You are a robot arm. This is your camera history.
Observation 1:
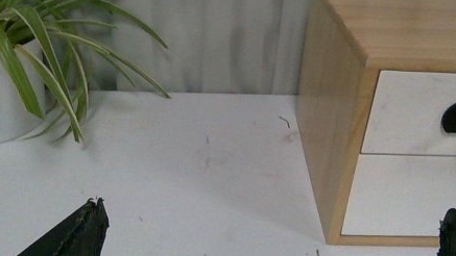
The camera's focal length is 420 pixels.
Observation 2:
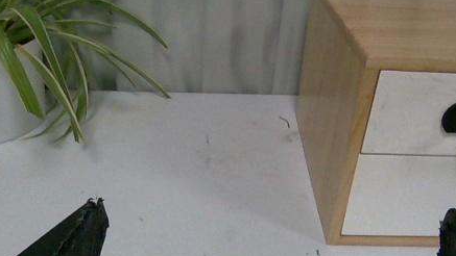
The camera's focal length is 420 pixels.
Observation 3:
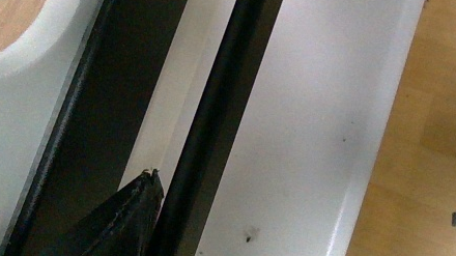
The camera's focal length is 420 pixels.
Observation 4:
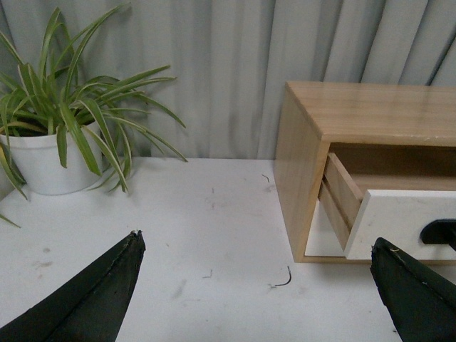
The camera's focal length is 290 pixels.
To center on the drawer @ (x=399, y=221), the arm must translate right.
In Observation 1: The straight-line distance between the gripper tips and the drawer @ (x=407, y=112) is 28 cm.
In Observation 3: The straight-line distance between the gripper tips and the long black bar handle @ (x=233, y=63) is 3 cm.
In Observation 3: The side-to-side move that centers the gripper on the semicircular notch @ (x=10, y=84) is 6 cm left.
